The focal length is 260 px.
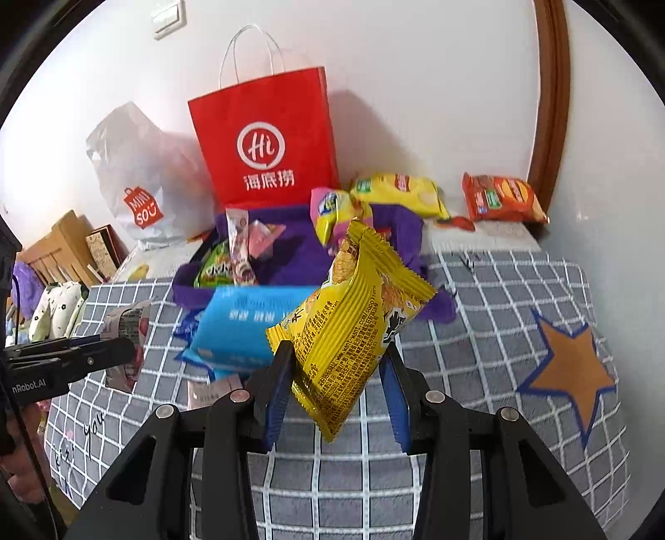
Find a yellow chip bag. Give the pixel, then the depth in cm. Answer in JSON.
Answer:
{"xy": [398, 192], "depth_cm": 42.9}

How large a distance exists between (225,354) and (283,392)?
6.21 inches

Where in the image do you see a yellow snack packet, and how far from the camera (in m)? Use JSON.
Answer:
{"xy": [353, 327], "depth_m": 0.090}

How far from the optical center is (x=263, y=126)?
1.095ft

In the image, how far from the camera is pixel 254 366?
0.733 feet

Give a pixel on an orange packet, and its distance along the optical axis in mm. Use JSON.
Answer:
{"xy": [503, 199], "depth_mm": 408}

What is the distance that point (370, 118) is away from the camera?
1.379 feet

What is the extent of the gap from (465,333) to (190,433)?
279mm

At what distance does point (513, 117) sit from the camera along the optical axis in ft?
1.20

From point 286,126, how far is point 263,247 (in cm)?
19.2

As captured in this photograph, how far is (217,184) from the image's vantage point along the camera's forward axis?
0.41m

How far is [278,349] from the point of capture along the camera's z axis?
0.10 meters

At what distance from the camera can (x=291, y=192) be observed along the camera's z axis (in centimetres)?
41.9

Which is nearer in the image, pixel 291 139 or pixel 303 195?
pixel 291 139

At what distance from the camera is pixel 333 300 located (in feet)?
0.29

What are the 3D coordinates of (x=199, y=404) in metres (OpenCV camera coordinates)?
(-0.143, 0.126, 0.215)

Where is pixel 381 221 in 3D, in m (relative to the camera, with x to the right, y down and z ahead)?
(0.071, -0.100, 0.406)

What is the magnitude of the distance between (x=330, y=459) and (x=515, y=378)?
206mm

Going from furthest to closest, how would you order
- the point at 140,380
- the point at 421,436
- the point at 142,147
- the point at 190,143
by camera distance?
the point at 190,143, the point at 142,147, the point at 140,380, the point at 421,436

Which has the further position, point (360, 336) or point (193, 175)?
point (193, 175)
